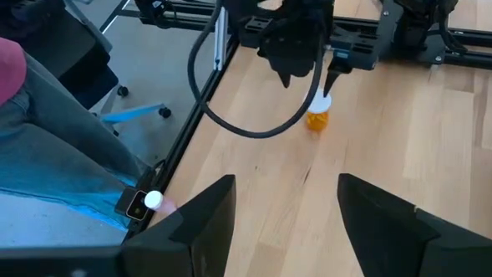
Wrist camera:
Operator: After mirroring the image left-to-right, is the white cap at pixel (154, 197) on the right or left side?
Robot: Right
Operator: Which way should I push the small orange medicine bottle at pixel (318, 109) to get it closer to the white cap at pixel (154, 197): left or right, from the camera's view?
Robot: Left
